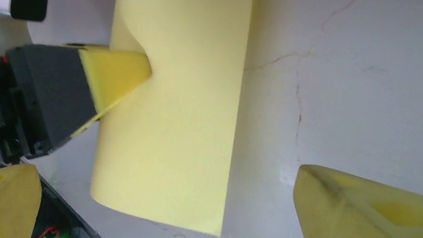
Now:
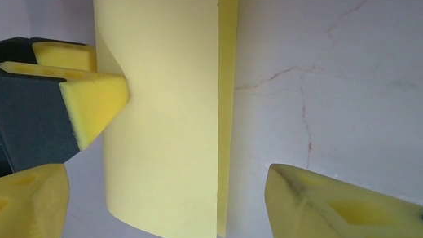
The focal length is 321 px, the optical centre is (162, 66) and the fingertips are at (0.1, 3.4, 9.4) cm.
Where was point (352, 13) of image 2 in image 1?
[342, 11]
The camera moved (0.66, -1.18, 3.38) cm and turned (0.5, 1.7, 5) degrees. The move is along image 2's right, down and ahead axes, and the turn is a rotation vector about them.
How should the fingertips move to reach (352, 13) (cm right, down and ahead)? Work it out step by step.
Match in image 1: (342, 11)
Lens distortion: small
Without the rotation = (342, 11) rotated by (-0.5, -1.7, -5) degrees = (324, 0)
Shift in x = 324 - 352 = -28 px
Pixels from centre = 324 - 162 = 162 px
Depth = (focal length * move right - pixels from centre * move ahead) / shift = (321 * 0.66 - 162 * 3.38) / (-28) = (211.86 - 547.56) / (-28) = -335.7 / (-28) = 12.0 cm
Right of the camera = (x - centre x) * depth / focal length = (352 - 162) * 12.0 / 321 = 7.1 cm
Down from the camera = (y - centre y) * depth / focal length = (13 - 66) * 12.0 / 321 = -2.0 cm
Offset = (right, down, depth) - fingertips = (7.1, -2.0, 12.0) - (0.1, 3.4, 9.4) = (7.0, -5.4, 2.6) cm
If I closed now, would that point be between the fingertips? no
